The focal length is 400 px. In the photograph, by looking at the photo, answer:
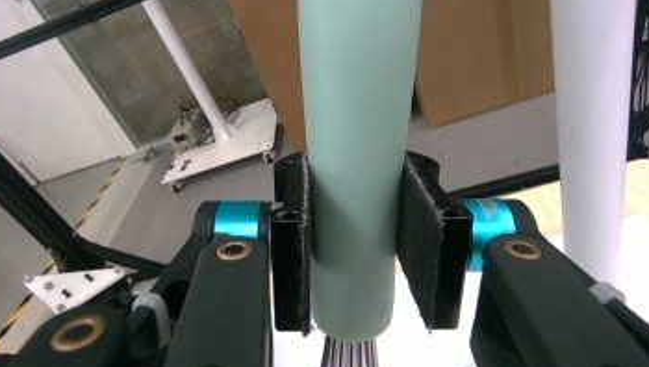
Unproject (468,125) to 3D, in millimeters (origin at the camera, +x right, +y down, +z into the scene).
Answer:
(668, -274, 1892)

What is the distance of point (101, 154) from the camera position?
297.5cm

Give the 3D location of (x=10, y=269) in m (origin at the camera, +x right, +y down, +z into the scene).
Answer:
(-1.827, 0.502, 2.282)

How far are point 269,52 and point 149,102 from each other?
4.342 feet

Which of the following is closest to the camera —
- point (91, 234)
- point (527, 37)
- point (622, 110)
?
point (622, 110)

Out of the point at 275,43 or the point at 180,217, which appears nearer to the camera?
the point at 275,43

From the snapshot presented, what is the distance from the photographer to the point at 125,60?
2517 mm

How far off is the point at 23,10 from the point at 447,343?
2.934 m

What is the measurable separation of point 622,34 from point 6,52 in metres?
1.319

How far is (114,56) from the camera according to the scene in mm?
2501

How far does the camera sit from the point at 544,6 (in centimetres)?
163.8

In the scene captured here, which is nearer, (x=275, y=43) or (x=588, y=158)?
(x=588, y=158)

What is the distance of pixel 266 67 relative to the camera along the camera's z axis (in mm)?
1826

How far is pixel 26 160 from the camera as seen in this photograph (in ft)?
9.833

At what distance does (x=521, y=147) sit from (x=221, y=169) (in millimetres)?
1513

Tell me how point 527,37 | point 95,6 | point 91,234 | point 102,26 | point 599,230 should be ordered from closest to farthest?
point 599,230 < point 95,6 < point 527,37 < point 91,234 < point 102,26

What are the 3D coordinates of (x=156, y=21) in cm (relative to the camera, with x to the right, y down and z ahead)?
(-84.4, -81.6, 196.3)

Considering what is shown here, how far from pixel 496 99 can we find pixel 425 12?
1.788 ft

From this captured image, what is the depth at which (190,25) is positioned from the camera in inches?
91.59

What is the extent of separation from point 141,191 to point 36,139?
1.191m

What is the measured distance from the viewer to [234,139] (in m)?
2.304

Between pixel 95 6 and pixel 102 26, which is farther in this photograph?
pixel 102 26

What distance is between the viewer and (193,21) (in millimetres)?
2313
